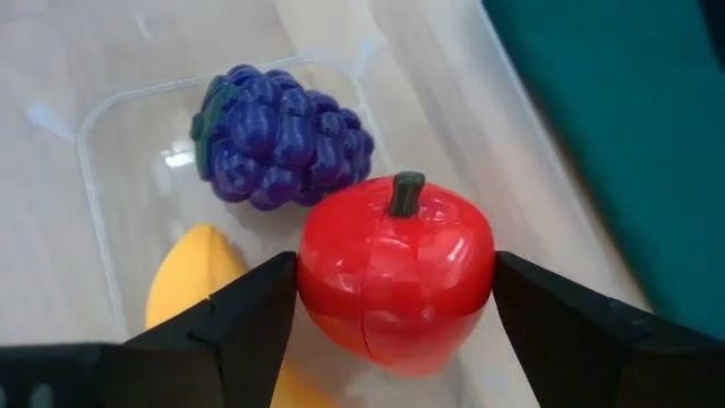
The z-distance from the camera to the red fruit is 4 in.
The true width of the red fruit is 2 in.
